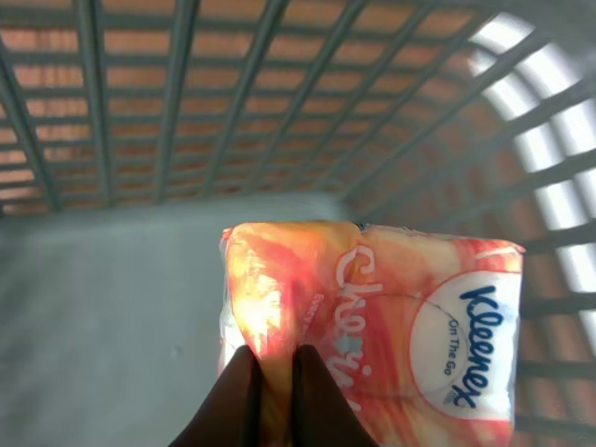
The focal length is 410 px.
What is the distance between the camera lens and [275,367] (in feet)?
0.269

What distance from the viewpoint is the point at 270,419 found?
0.080 metres

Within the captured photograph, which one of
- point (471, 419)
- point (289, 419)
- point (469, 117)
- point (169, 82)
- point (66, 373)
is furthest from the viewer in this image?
point (66, 373)

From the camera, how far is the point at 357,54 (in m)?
0.209

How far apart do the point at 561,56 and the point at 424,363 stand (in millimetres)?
180

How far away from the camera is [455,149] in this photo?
270 mm

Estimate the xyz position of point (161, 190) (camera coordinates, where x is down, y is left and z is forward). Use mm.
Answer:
(-24, 101, 297)

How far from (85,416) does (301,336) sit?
25.5 centimetres

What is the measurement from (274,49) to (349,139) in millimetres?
117

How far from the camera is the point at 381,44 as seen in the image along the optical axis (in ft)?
0.676

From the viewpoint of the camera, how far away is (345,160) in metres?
0.323

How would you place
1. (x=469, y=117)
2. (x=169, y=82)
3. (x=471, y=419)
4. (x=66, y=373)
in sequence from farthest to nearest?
(x=66, y=373)
(x=469, y=117)
(x=169, y=82)
(x=471, y=419)

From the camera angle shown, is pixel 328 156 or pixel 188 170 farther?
pixel 328 156

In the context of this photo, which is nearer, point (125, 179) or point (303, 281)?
point (303, 281)

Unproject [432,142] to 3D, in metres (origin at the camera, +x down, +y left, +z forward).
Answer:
(-0.054, -0.089, 0.280)

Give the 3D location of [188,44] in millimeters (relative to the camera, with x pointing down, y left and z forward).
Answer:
(-77, 47, 173)

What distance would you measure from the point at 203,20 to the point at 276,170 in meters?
0.158

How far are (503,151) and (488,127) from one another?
1.6cm

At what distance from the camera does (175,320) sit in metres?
0.311

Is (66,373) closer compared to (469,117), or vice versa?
(469,117)

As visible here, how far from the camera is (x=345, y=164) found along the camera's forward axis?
329mm

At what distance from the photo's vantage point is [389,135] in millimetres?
292

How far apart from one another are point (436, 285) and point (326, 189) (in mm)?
258
